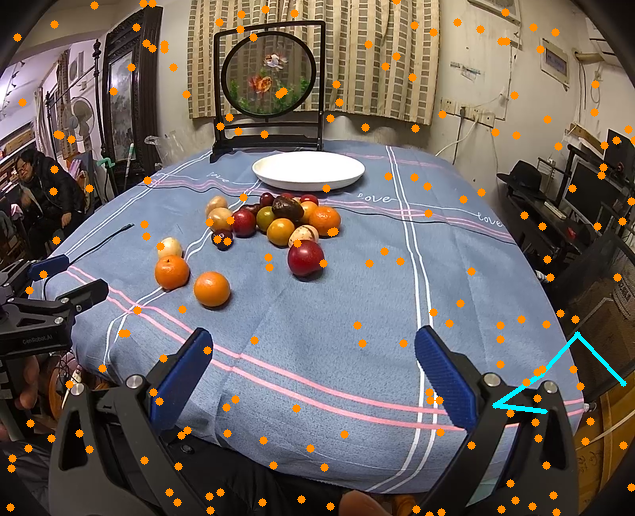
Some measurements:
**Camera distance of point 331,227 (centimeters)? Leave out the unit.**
33.8

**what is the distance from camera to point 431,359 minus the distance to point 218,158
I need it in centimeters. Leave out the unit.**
-58.0

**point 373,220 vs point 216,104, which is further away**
point 216,104

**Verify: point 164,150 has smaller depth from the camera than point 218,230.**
no

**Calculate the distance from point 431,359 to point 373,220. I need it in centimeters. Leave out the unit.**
32.1

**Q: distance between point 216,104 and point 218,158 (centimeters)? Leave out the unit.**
20.1

